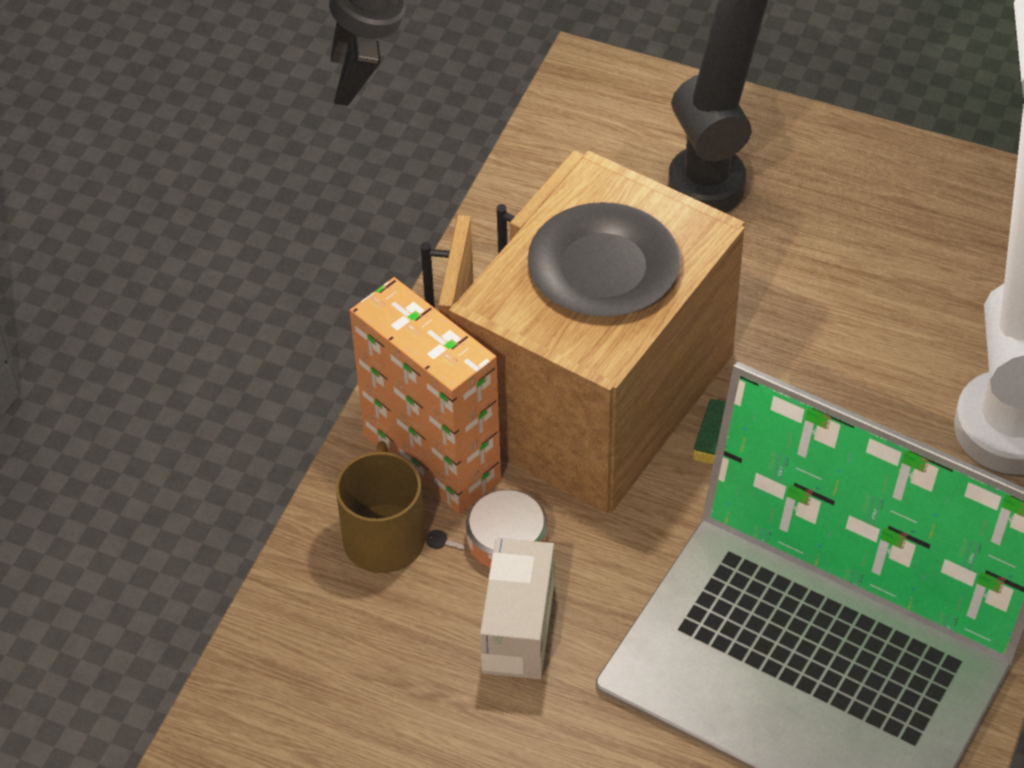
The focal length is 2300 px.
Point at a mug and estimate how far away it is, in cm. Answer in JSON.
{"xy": [381, 511], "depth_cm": 243.9}
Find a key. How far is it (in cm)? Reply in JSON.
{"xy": [441, 540], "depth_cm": 241.5}
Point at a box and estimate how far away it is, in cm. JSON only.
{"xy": [428, 393], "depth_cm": 231.7}
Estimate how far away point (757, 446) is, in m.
2.318
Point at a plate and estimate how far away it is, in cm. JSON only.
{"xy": [603, 259], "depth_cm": 237.3}
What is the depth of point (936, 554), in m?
2.272
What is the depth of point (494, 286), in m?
2.358
